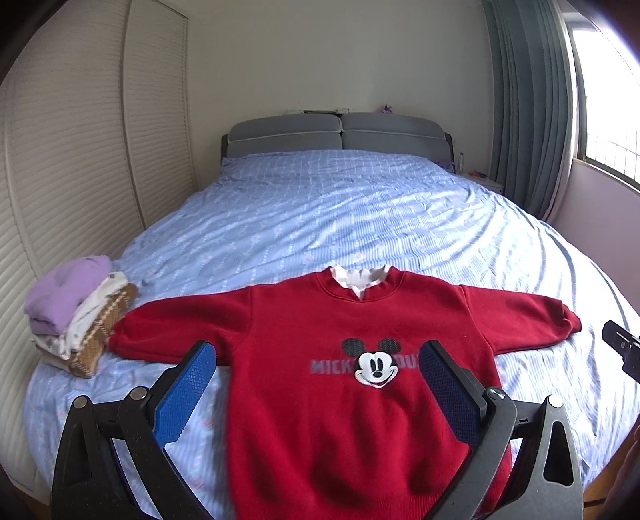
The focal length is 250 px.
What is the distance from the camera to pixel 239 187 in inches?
44.90

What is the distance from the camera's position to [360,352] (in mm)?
325

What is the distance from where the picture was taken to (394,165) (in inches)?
52.65

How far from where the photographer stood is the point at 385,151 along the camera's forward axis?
5.277 ft

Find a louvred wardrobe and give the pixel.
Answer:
(60, 160)

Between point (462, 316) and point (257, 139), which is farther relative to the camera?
point (257, 139)

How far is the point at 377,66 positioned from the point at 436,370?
7.776ft

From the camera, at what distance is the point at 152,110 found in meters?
1.21

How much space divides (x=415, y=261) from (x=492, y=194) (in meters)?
1.07

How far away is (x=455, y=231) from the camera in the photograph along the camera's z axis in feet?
2.02

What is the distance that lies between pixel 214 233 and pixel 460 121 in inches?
93.36

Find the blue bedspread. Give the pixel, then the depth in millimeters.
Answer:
(339,216), 698 millimeters

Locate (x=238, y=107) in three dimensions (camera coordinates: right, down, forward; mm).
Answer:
(-692, -1452, 1741)

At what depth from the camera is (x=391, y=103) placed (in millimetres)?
1713

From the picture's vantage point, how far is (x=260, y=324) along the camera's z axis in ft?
1.17

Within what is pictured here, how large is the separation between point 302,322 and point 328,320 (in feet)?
0.13

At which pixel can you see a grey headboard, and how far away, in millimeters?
(335,132), 1655 millimeters

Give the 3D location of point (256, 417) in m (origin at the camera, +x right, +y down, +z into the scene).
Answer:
(-0.070, 0.169, 0.243)

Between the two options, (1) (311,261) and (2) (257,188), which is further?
(2) (257,188)

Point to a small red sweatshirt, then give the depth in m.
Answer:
[320, 400], 0.269 m

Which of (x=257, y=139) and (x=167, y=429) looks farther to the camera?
(x=257, y=139)
